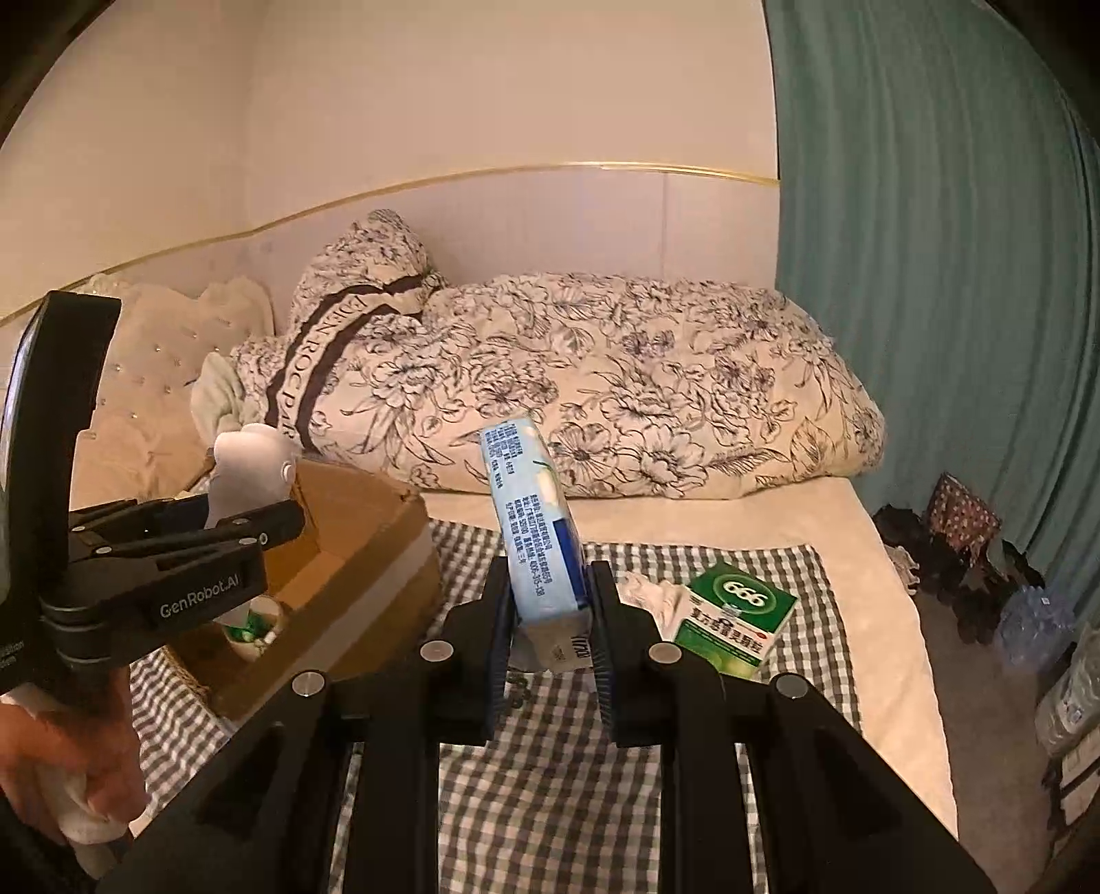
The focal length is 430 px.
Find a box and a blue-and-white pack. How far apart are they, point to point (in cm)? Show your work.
Box: at (357, 584), depth ≈ 30.6 cm
Blue-and-white pack: at (536, 522), depth ≈ 11.4 cm
Gap in the image plane ≈ 17.1 cm
Depth gap = 30.6 - 11.4 = 19.2 cm
Straight-line distance = √(gap in the image plane² + depth gap²) = √(17.1² + 19.2²) = 25.7 cm
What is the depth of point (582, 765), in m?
0.288
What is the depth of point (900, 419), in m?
1.117
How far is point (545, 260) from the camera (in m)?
1.188
